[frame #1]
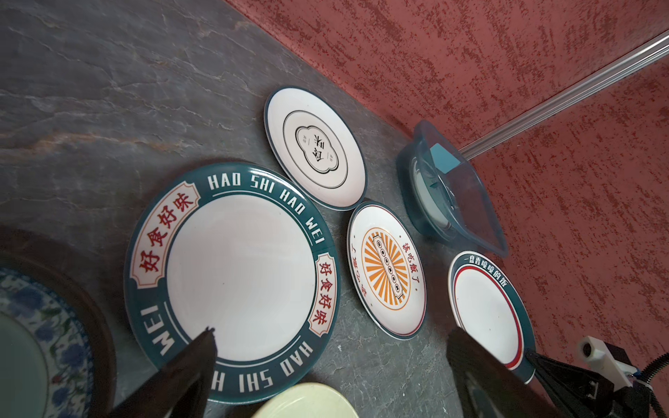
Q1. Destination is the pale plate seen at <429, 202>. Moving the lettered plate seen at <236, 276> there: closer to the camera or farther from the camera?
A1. farther

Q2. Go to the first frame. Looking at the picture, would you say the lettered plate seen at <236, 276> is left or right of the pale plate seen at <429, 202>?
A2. left

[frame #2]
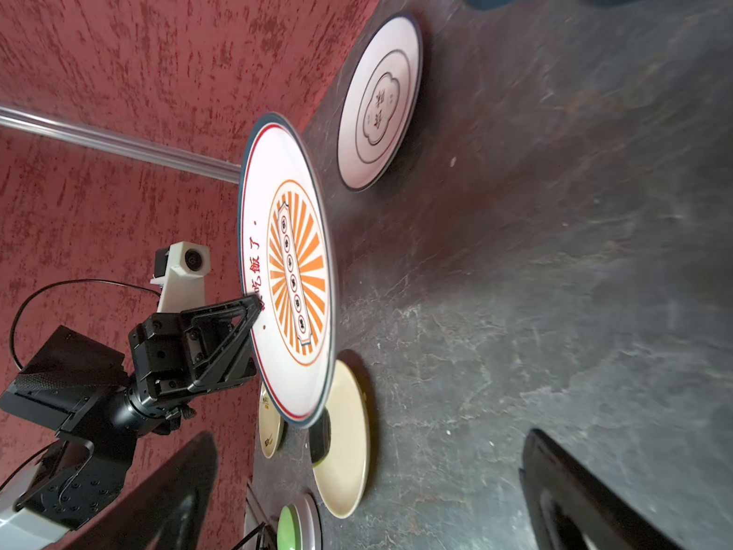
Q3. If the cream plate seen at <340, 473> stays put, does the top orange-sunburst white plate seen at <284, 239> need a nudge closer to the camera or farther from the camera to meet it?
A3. farther

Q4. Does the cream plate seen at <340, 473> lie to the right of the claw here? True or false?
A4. false

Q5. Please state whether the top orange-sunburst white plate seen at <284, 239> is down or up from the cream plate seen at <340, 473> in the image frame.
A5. up

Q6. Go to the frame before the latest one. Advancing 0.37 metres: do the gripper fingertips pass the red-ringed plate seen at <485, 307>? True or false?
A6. true

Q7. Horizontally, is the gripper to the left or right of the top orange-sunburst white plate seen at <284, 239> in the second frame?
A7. right

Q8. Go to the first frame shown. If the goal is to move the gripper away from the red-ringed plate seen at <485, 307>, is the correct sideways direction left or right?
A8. left

